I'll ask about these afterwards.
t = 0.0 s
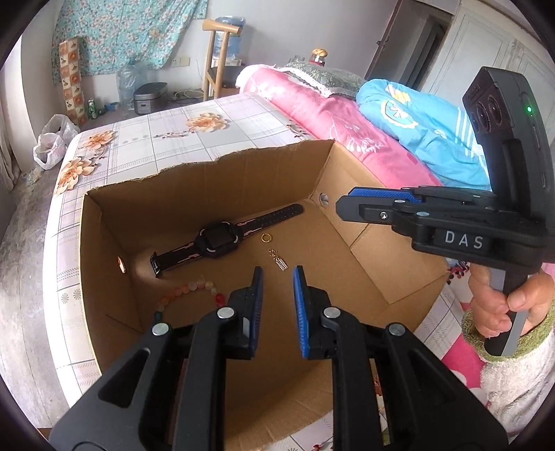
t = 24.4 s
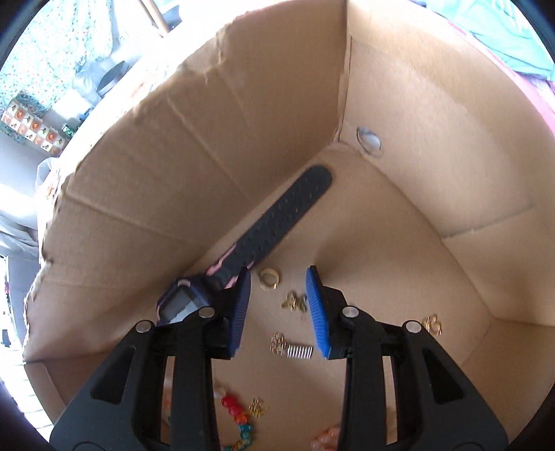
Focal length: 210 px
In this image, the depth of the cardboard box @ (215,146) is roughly 9.3 centimeters.
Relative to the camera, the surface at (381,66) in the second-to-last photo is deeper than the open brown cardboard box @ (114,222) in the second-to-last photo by 201.1 centimeters.
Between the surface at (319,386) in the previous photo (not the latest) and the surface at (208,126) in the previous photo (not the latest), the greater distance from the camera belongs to the surface at (208,126) in the previous photo (not the latest).
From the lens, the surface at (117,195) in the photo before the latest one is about 15.3 centimeters away.
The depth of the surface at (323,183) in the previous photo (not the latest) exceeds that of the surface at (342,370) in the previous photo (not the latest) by 26.0 centimeters.
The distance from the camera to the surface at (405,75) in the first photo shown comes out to 238.0 centimeters.
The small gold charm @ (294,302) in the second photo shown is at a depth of 13.7 centimeters.
